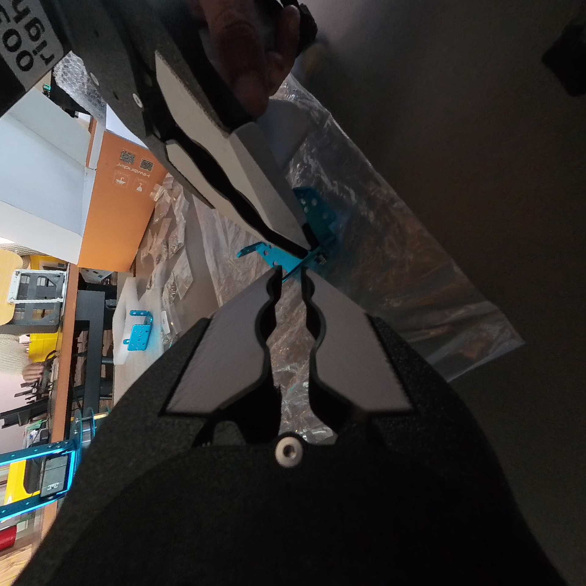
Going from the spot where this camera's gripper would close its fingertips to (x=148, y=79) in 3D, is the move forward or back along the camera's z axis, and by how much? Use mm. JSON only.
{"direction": "back", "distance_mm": 43}

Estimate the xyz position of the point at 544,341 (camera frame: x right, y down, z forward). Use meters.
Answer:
(0.084, 0.016, 0.082)

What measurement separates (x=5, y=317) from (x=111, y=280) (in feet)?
1.919

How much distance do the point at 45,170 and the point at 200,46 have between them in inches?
26.07

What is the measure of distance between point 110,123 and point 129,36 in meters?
0.324

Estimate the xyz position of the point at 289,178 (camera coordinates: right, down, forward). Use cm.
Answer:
(-0.2, -8.5, 18.3)

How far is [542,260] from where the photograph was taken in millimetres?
84

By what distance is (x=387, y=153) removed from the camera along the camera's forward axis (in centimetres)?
12.9

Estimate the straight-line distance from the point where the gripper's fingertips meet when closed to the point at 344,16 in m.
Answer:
0.169

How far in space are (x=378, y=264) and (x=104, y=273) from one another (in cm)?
188.4

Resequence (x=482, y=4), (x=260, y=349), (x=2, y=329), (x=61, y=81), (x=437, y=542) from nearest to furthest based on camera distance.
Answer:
(x=437, y=542)
(x=260, y=349)
(x=482, y=4)
(x=61, y=81)
(x=2, y=329)

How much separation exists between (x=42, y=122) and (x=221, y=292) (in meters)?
0.664

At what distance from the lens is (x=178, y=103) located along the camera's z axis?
4.23 inches

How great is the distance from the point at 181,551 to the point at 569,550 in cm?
11.3

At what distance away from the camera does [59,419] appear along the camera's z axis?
0.878 meters

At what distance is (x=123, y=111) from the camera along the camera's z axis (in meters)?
0.140

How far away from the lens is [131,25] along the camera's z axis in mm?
94

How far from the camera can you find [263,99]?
114mm

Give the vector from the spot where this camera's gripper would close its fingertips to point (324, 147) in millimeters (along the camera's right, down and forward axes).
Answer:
(21, -81, 8)

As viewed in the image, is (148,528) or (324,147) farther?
(324,147)

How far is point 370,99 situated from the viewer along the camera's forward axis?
0.459 feet

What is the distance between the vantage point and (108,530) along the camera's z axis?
0.135 ft

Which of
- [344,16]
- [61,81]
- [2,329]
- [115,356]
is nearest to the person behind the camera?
[344,16]

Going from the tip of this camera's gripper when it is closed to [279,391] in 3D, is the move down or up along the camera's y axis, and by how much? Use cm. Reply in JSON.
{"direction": "down", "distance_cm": 8.1}

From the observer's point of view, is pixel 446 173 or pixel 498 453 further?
pixel 446 173

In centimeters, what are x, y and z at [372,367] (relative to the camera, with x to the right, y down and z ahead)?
(2.4, 2.3, 7.5)

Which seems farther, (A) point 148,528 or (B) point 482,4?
(B) point 482,4
